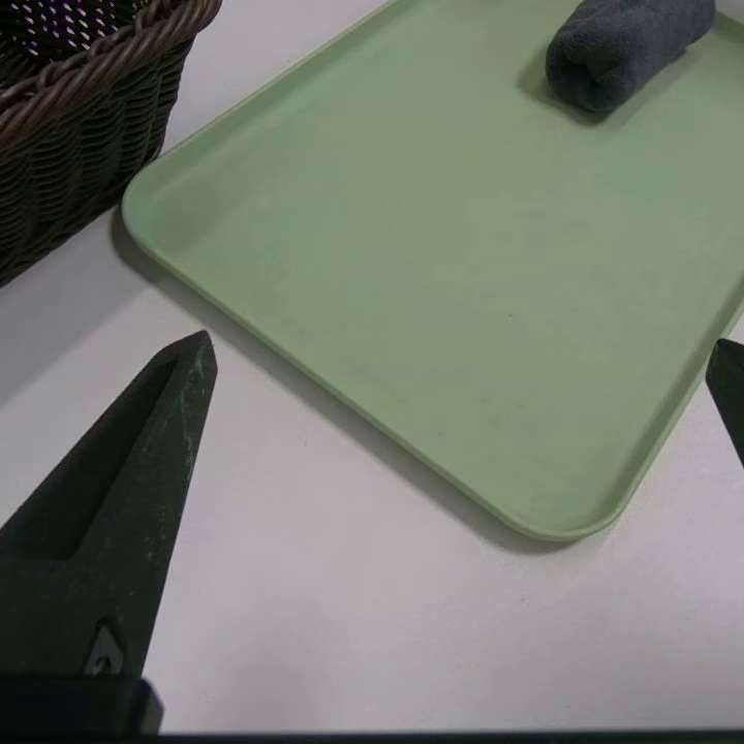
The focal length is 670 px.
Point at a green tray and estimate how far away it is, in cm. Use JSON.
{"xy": [493, 254], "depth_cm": 33.2}
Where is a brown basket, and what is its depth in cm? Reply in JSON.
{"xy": [34, 81], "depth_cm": 22.3}
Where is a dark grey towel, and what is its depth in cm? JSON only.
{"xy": [622, 37], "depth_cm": 35.6}
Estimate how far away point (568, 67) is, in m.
0.379
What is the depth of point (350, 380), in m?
0.291
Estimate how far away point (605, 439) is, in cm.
28.8
